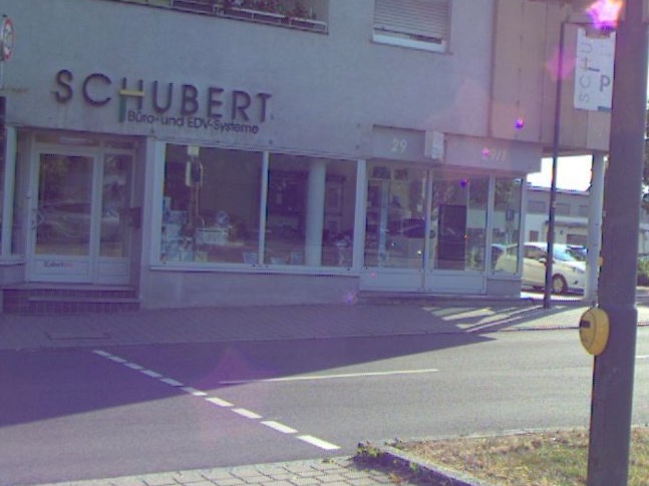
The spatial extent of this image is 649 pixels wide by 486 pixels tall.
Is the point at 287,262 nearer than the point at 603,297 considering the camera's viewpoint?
No

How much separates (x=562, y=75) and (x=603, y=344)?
15960 millimetres

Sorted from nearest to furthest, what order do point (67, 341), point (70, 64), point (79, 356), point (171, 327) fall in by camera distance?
point (79, 356) < point (67, 341) < point (171, 327) < point (70, 64)

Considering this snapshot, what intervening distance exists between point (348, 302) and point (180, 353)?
18.9 feet

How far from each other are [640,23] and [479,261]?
15625 millimetres

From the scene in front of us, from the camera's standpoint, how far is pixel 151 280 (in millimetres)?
16446

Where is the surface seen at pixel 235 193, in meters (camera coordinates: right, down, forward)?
(-2.01, -1.09, 23.05)

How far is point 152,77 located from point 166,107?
0.50 m

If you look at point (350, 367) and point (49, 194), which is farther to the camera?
point (49, 194)

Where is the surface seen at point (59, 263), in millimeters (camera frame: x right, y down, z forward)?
(-4296, 308, 16569)

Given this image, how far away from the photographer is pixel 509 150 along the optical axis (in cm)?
1917

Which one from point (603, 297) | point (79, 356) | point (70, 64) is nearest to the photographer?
point (603, 297)

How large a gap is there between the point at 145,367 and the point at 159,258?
6051 millimetres

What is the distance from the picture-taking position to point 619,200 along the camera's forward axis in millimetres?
4154

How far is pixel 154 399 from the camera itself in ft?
28.7

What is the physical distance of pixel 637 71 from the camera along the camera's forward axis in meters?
4.22

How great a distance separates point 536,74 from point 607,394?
15.6 meters

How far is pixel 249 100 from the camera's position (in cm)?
1693

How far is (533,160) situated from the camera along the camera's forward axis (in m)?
19.4

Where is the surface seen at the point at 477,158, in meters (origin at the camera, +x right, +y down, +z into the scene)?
(3.01, -1.57, 19.11)

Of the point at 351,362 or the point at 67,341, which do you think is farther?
the point at 67,341

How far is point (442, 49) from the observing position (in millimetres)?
18373

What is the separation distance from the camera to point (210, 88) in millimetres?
16646
